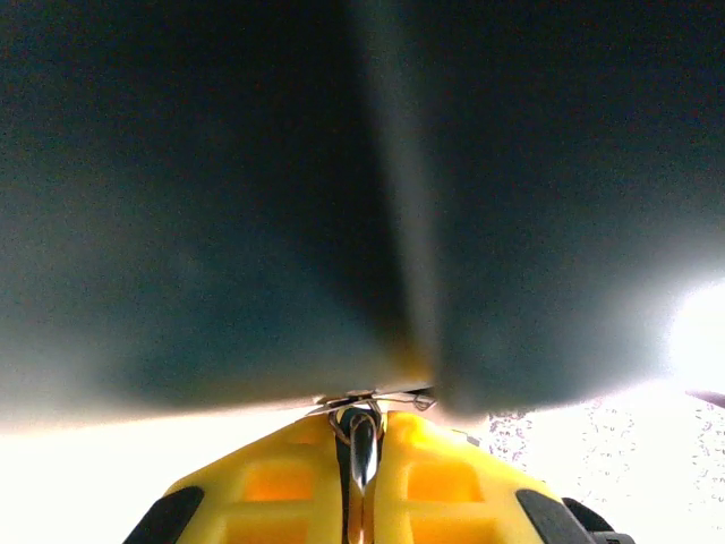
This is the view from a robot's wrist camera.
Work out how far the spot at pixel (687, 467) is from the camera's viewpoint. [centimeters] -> Approximately 57.9 centimeters.
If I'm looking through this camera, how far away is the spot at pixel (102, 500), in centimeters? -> Approximately 14.1 centimeters.
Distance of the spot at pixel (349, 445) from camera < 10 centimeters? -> Yep.
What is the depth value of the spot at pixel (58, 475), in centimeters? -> Approximately 12.4 centimeters.
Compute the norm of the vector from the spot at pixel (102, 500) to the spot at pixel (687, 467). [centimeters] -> Approximately 70.2 centimeters.
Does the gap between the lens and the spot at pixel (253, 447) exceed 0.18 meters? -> Nope.
